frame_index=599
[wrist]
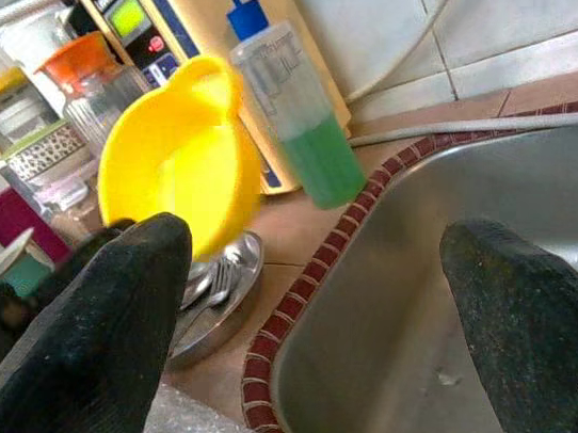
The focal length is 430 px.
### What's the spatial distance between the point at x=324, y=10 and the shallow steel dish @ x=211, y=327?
My estimate is 37.4 cm.

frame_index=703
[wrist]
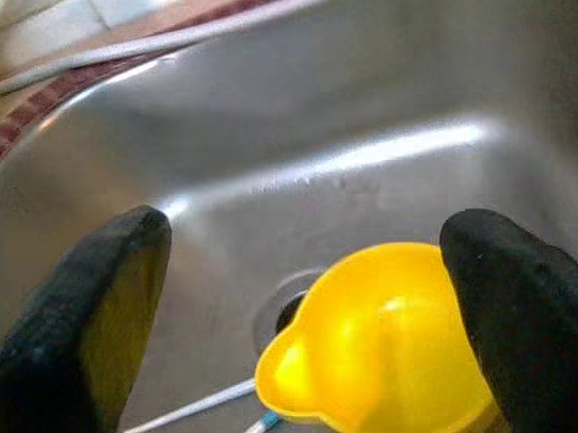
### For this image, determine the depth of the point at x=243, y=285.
It's 32.8 cm away.

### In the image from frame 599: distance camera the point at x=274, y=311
Looks like 32.8 cm.

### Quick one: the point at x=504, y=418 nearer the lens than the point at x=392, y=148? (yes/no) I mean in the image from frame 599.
yes

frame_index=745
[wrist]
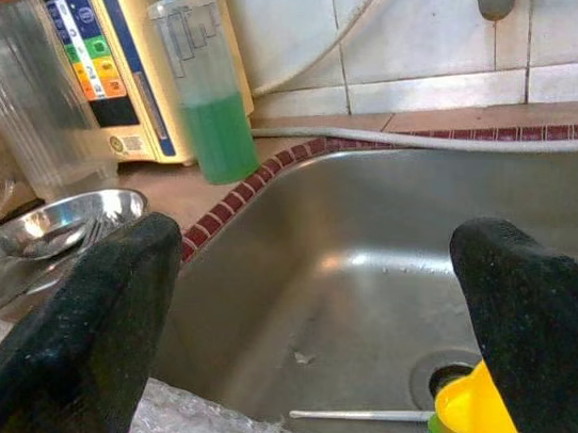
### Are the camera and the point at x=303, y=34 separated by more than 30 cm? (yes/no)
yes

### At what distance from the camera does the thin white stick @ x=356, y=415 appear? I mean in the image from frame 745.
About 35.5 cm from the camera.

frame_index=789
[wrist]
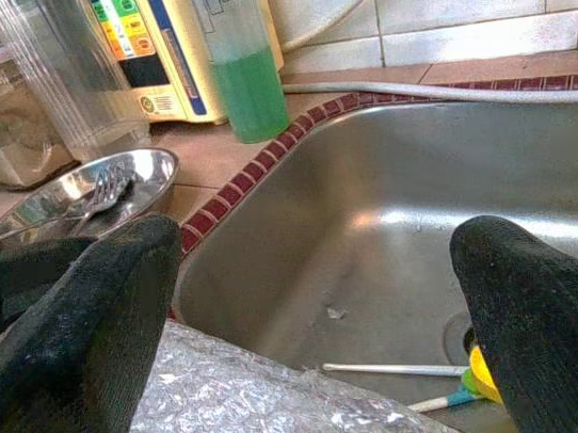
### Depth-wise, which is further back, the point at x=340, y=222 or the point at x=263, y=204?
The point at x=340, y=222 is further.

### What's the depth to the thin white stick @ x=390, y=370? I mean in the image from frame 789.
It's 36.3 cm away.

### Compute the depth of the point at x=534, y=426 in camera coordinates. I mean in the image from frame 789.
About 7.4 cm.

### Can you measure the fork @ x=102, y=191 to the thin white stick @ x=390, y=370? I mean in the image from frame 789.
Approximately 30.1 cm.

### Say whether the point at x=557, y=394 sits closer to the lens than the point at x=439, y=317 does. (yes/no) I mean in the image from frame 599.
yes

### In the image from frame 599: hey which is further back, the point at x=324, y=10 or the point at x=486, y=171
Farther: the point at x=324, y=10

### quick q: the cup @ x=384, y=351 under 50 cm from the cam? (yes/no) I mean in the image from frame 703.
yes

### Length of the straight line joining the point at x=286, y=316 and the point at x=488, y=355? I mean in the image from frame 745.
Close to 36.6 cm.

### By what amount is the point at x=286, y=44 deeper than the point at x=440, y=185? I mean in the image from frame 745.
9.0 cm behind.

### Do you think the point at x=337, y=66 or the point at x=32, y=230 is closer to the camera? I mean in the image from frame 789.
That would be the point at x=32, y=230.

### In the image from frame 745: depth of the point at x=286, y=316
That's 44.5 cm.

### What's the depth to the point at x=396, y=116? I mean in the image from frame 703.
Estimated at 32.2 cm.

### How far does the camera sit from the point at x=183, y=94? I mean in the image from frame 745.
It's about 38.0 cm away.

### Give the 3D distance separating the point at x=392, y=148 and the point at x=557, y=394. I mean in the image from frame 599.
About 41.2 cm.

